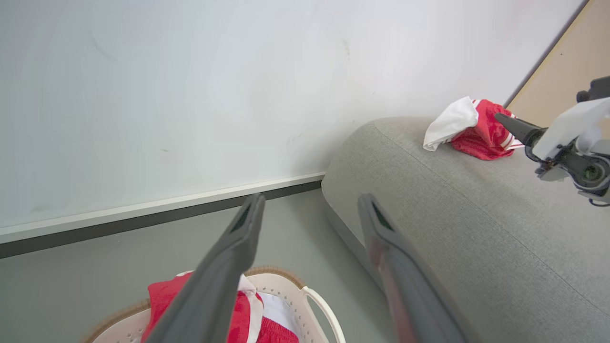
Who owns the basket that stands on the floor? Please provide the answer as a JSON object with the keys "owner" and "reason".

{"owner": null, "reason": "The owner of the basket cannot be determined from the photo."}

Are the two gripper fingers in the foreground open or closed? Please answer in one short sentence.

The two gripper fingers are open.

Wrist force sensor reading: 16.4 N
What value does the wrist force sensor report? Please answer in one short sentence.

The wrist force sensor reports 16.4 N.

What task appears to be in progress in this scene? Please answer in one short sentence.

The robot appears to be collecting clothing and placing it in a laundry basket.

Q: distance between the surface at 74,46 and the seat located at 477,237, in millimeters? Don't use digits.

Six hundred twenty-one millimetres

